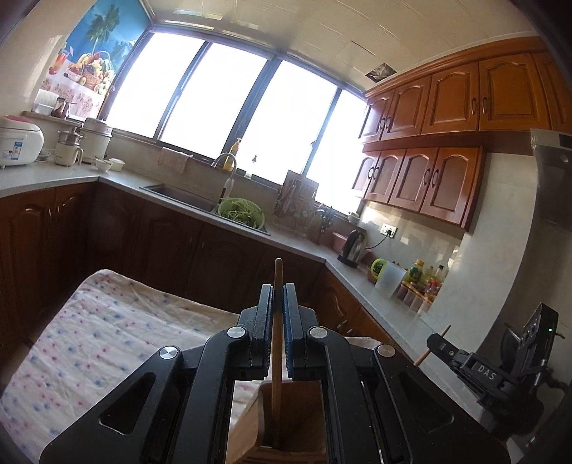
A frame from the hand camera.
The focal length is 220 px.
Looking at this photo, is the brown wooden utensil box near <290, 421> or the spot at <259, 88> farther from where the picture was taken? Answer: The spot at <259, 88>.
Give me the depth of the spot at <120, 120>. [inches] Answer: Roughly 57.0 inches.
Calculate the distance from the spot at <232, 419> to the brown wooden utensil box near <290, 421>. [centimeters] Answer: Roughly 11.1 centimeters.
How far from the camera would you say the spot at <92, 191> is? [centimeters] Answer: Roughly 90.1 centimeters.
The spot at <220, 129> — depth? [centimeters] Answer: Roughly 167.1 centimeters.
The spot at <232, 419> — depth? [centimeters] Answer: Roughly 22.6 centimeters.
